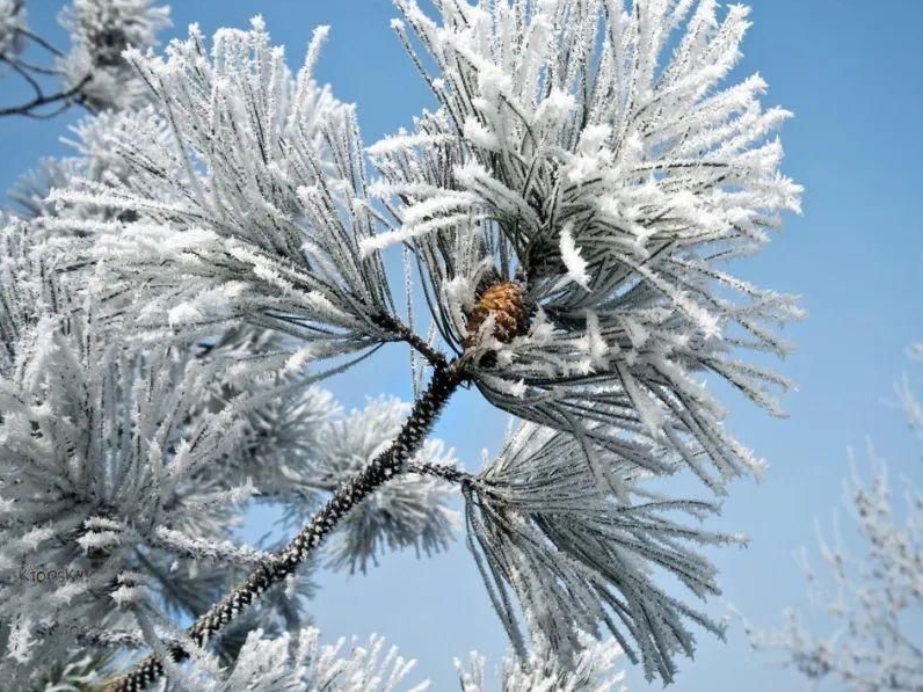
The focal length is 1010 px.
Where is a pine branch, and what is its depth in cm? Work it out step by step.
Location: (310, 530)
Endpoints: (104, 690), (463, 379)
Span in pixels = √((463 - 104)² + (690 - 379)²) = 475 px
Physical span ≈ 19.0 cm
Distance from the camera = focal length · physical span / span in pixels = 1010 · 19.0 / 475 = 40.4 cm
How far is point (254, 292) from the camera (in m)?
0.375
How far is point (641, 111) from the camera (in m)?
0.363
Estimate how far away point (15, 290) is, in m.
0.429
